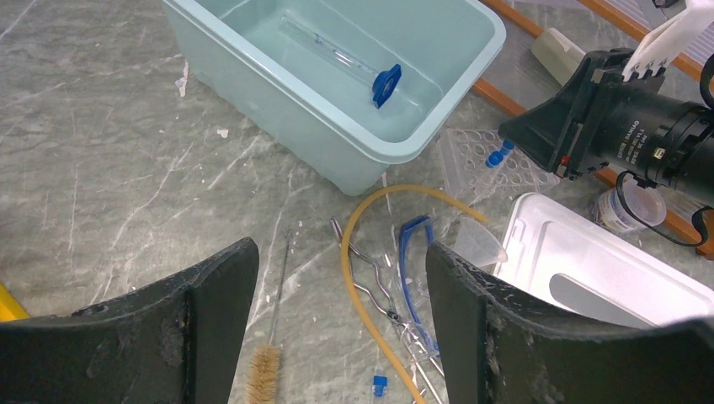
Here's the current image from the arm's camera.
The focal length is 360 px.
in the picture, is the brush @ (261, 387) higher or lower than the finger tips Lower
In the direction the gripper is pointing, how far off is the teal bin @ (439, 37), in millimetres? 306 mm
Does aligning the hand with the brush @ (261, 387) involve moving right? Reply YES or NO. NO
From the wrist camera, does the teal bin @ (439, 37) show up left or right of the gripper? Right
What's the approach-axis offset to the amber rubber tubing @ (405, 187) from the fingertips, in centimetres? 20.3 cm
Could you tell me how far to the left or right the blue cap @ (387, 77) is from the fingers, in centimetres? Right: 4.0 cm
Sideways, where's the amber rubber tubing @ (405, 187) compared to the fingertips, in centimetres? Right: 6.1 cm
